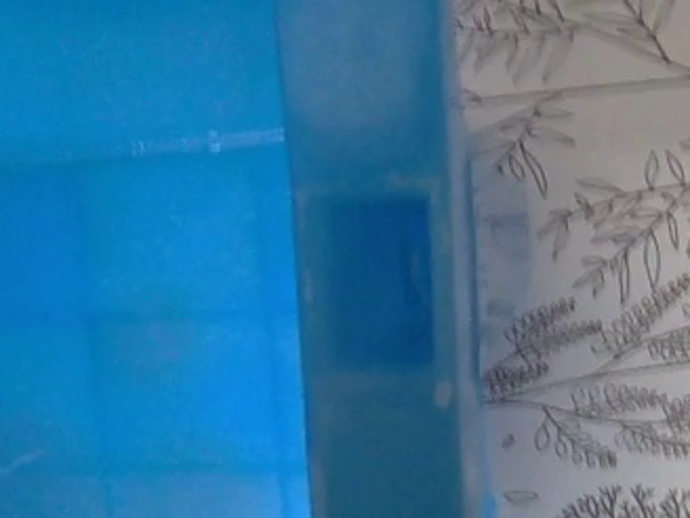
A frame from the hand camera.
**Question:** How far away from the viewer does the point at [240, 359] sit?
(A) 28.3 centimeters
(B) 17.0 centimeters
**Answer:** B

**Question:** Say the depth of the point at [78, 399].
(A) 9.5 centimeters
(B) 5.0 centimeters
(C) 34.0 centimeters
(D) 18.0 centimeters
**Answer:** D

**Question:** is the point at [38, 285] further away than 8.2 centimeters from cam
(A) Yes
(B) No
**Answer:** A

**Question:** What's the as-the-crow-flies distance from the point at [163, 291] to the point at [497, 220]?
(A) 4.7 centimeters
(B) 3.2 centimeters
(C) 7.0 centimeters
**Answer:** C

